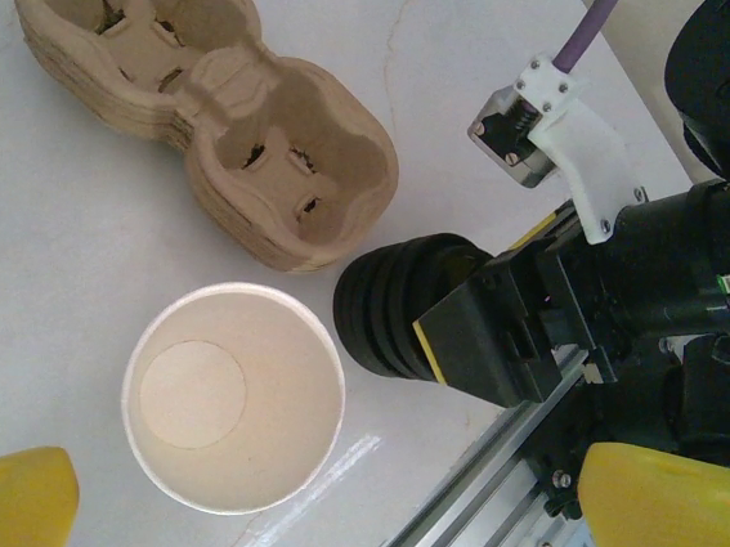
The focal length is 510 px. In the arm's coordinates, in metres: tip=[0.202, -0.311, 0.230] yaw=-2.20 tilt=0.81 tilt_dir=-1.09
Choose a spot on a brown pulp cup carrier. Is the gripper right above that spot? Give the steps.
Brown pulp cup carrier: at (165, 54)
Spot straight below the gripper: (165, 437)
Error right in the image ≈ -0.020 m
Error up in the image ≈ 0.216 m
Image right, in the arm's axes = (cos(yaw), sin(yaw)) = (cos(-2.20), sin(-2.20)) = (-0.589, -0.808)
Image up, in the arm's axes = (-sin(yaw), cos(yaw)) = (0.808, -0.589)
Move = error right × image right + error up × image up = -0.020 × (-0.589, -0.808) + 0.216 × (0.808, -0.589) = (0.186, -0.111) m
Target = tip + move = (0.202, -0.311) + (0.186, -0.111) = (0.388, -0.422) m
Length of the move = √(0.186² + (-0.111)²) = 0.217 m
Lined up (within 0.02 m)? 0.217 ≥ 0.02, so no
